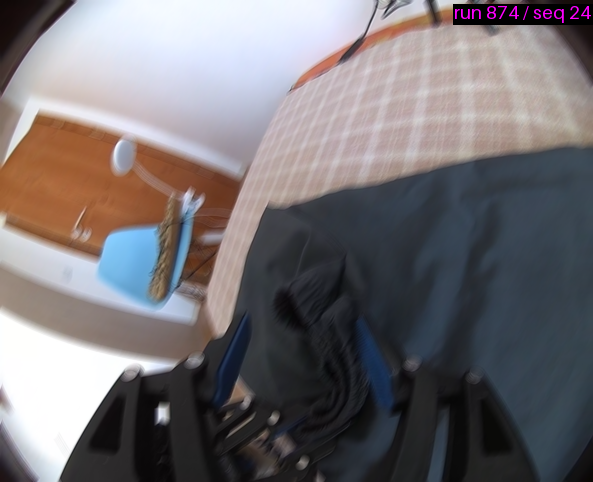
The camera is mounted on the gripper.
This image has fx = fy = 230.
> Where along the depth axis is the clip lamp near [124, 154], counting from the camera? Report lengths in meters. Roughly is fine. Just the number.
0.41
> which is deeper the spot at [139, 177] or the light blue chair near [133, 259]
spot at [139, 177]
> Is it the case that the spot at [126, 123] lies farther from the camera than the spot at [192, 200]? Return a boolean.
True
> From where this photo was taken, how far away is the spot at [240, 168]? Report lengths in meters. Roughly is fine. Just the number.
1.66
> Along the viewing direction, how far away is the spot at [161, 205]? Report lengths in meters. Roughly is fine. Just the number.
1.20
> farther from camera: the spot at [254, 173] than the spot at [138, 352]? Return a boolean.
False
